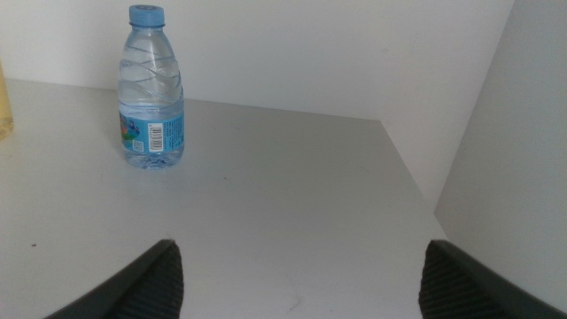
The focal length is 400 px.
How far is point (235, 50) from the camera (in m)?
0.604
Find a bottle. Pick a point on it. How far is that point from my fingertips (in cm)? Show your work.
Where the fingertips would meet: pixel (302, 269), depth ~ 11.9 cm
Bottle: pixel (151, 89), depth ~ 40.4 cm
Forward = object depth - fingertip depth = 40.4 - 11.9 = 28.5 cm
Right of the fingertips ~ -13.5 cm
Down from the fingertips ~ -10.5 cm
Total distance = sqrt(forward**2 + right**2 + down**2) = sqrt(28.5**2 + (-13.5)**2 + (-10.5)**2) = 33.2 cm
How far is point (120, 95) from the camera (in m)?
0.416
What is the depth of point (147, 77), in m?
0.400
